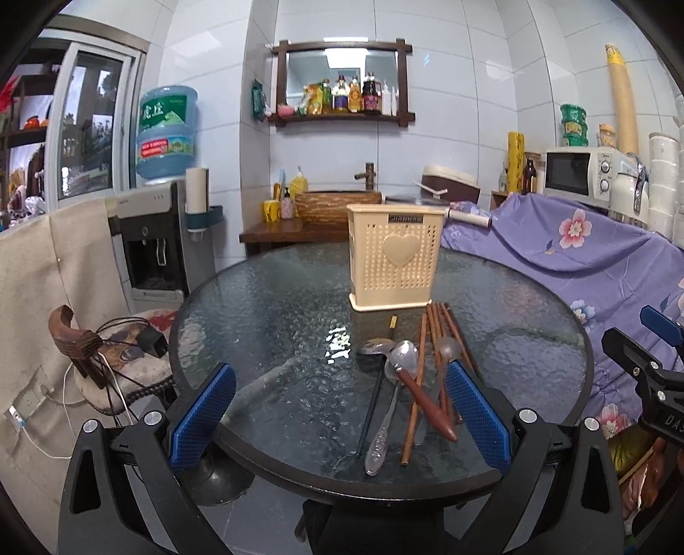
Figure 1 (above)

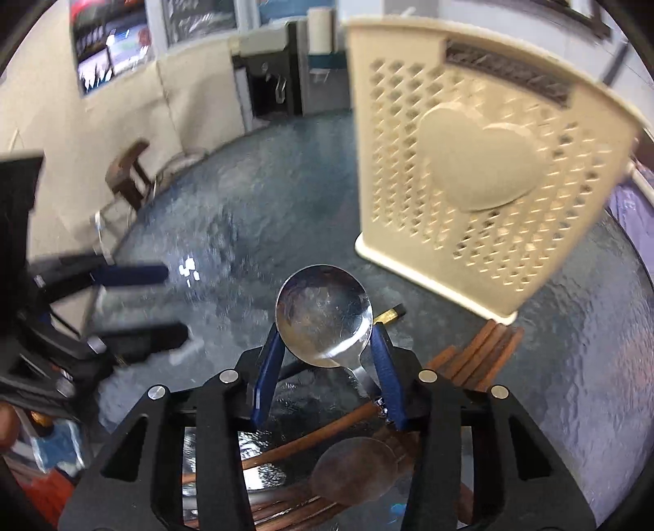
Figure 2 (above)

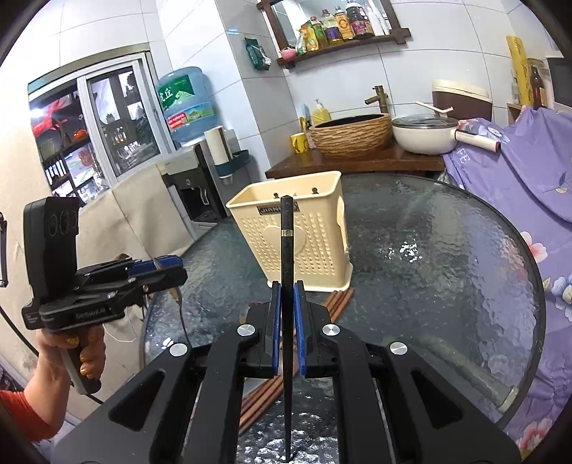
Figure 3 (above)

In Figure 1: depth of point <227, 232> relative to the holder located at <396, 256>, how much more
Roughly 69.1 centimeters.
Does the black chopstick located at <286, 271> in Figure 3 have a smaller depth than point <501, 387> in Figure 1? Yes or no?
Yes.
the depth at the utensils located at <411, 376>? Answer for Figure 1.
Roughly 26.0 centimeters.
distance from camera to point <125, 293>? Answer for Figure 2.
Roughly 18.1 centimeters.
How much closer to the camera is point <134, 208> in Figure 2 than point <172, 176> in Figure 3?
65.0 centimeters.
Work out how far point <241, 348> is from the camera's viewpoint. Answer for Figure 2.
Roughly 14.7 centimeters.
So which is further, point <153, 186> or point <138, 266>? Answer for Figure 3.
Point <153, 186>.
